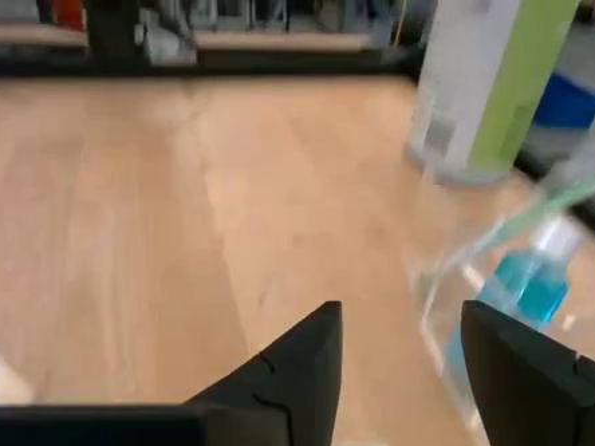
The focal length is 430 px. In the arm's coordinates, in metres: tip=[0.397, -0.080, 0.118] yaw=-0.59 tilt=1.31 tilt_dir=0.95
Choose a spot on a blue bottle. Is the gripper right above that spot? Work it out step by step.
Blue bottle: at (559, 280)
Where the gripper would land: below the image
Offset right in the image ≈ 0.094 m
Offset up in the image ≈ 0.085 m
Image right, in the arm's axes = (cos(yaw), sin(yaw)) = (cos(-0.59), sin(-0.59)) = (0.831, -0.556)
Image up, in the arm's axes = (-sin(yaw), cos(yaw)) = (0.556, 0.831)
Move = offset right × image right + offset up × image up = 0.094 × (0.831, -0.556) + 0.085 × (0.556, 0.831) = (0.125, 0.018) m
Goal = tip + move = (0.397, -0.080) + (0.125, 0.018) = (0.522, -0.062) m
Length of the move = √(0.125² + 0.018²) = 0.126 m
Lined up (within 0.02 m)? 0.126 ≥ 0.02, so no
